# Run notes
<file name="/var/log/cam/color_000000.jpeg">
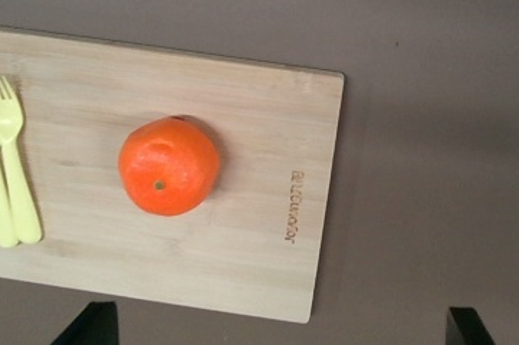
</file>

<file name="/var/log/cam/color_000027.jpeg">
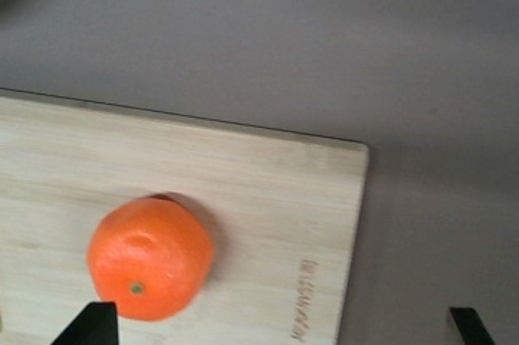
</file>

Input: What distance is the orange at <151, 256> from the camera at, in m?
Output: 0.325
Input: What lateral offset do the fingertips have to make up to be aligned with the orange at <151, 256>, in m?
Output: left 0.087
